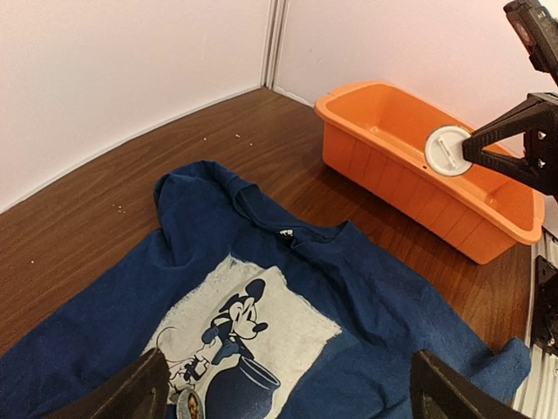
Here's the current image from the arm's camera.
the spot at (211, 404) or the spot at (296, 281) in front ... The spot at (211, 404).
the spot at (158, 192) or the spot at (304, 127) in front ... The spot at (158, 192).
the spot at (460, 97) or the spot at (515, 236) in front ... The spot at (515, 236).
